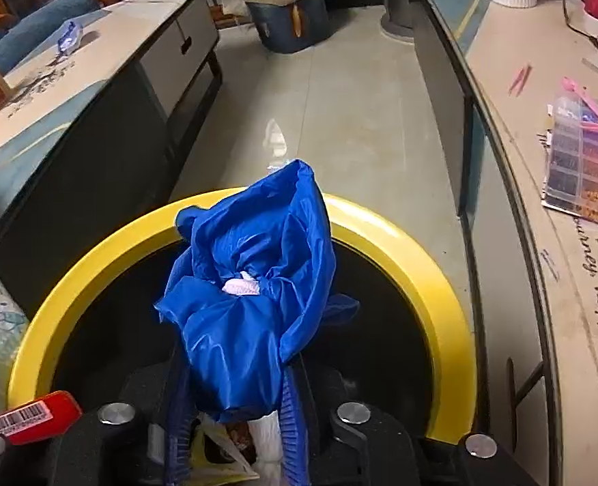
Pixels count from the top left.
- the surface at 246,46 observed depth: 68.1 inches
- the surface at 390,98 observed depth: 49.5 inches
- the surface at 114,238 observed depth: 11.3 inches
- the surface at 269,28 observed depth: 60.5 inches
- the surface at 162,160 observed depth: 42.9 inches
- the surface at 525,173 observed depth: 14.5 inches
